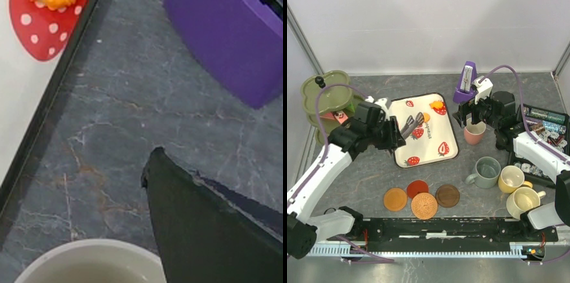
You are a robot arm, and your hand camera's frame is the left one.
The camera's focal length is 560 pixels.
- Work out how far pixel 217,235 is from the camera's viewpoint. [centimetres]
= 11.2
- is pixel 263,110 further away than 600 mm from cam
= nope
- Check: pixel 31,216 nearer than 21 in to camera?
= yep
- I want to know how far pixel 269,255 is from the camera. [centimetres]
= 9.3
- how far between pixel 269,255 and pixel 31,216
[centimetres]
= 24.9
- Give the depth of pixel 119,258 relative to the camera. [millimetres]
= 242
